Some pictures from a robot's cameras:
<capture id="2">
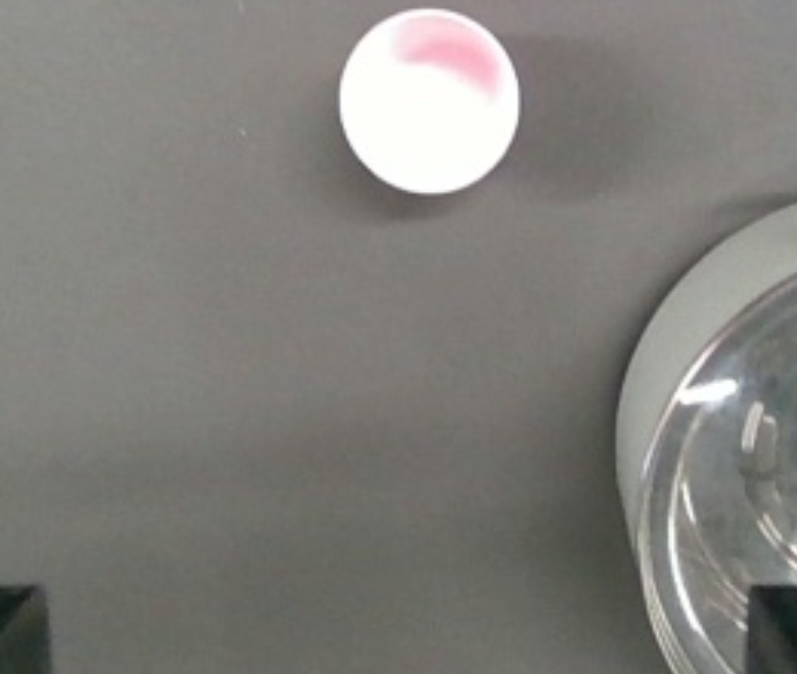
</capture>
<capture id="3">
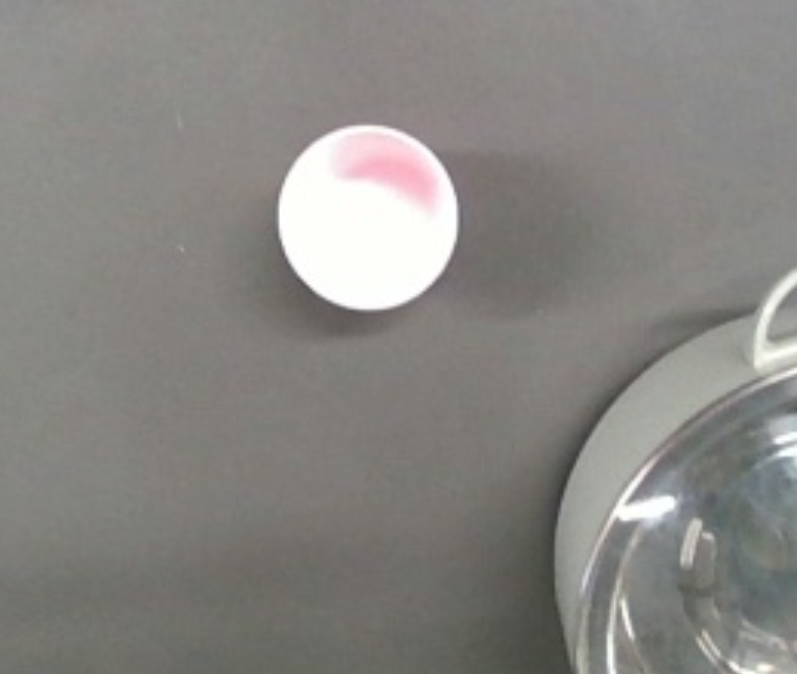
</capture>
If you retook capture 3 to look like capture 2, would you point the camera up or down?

down

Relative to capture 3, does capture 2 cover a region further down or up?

down

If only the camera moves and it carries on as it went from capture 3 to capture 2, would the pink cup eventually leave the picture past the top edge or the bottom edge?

the top edge

